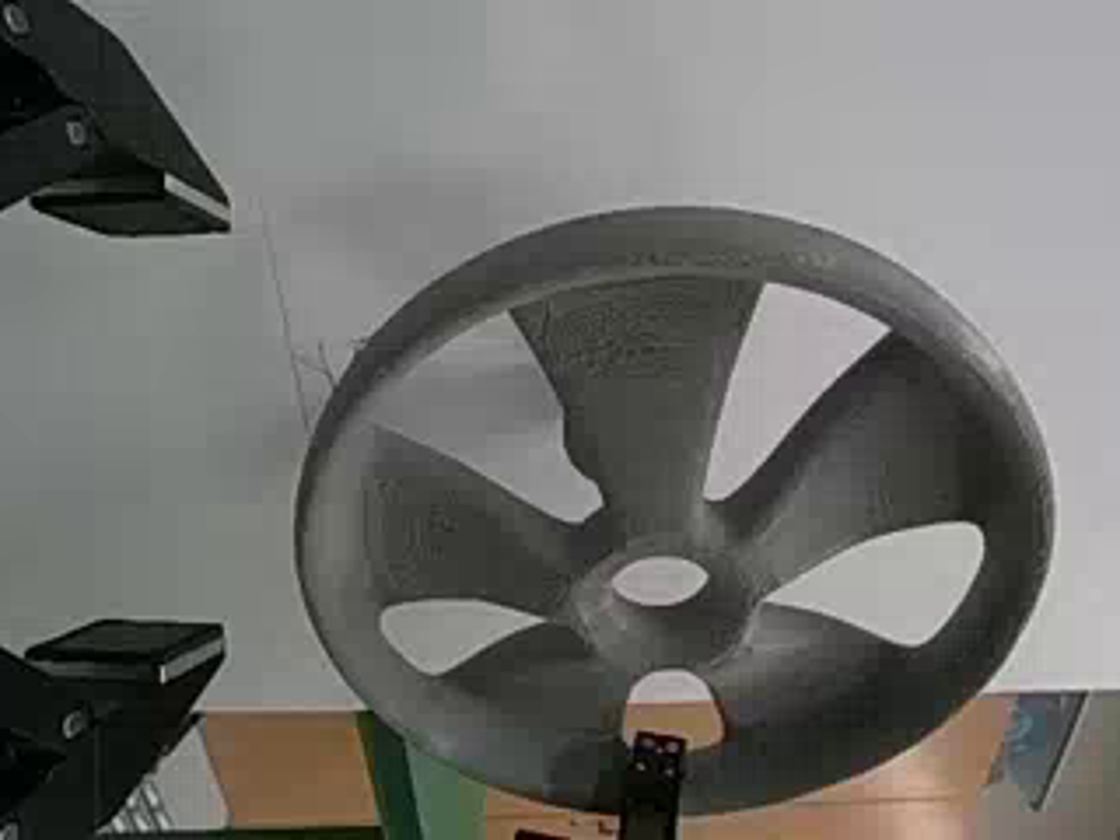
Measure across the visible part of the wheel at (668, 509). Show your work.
Real size ≈ 27.4 cm
Endpoints: (299, 509), (1051, 509)
Size in the image = 1051 - 299 = 752 px
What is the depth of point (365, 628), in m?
0.33
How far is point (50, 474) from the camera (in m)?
0.49
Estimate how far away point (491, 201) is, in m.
0.41
